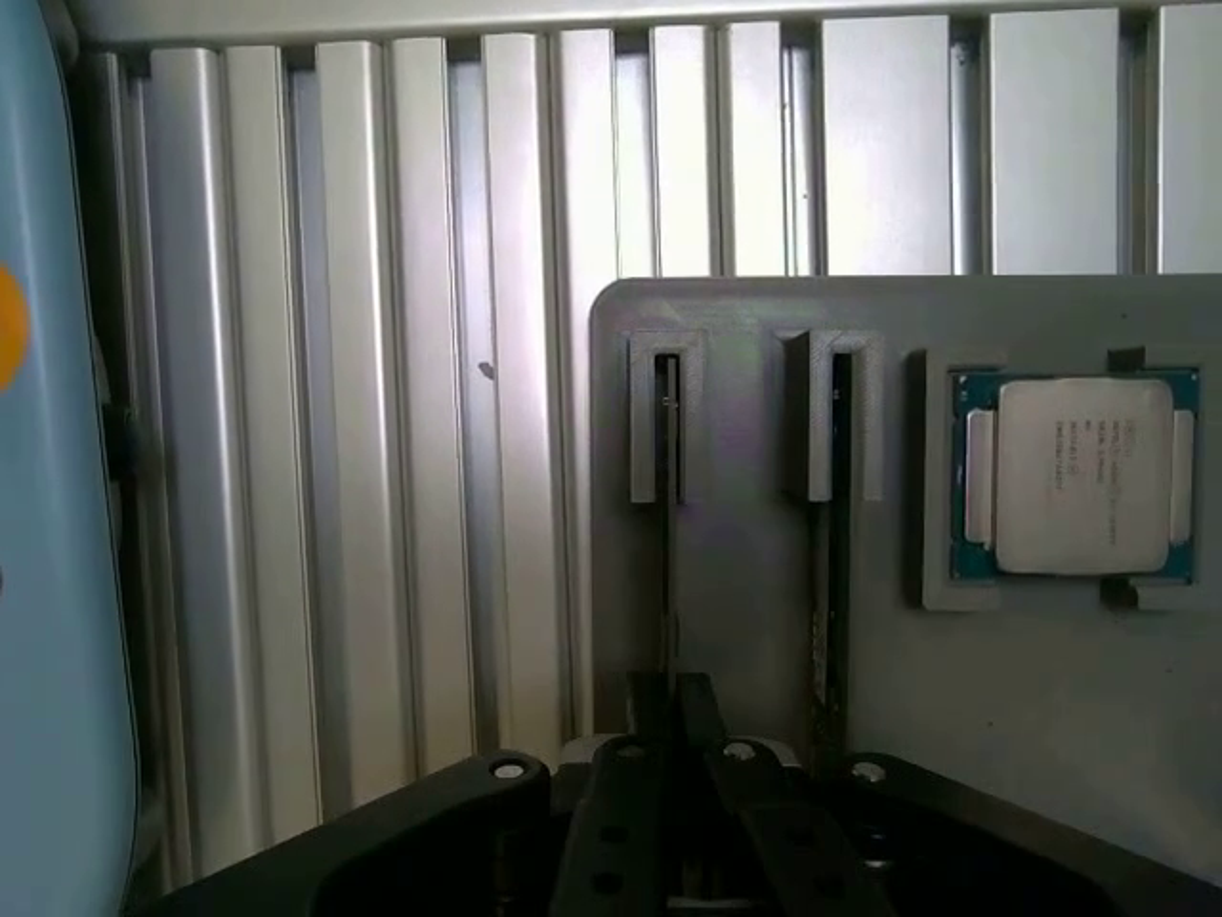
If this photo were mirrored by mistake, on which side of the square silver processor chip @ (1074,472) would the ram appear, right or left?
right

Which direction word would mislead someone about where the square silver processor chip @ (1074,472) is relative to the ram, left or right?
left

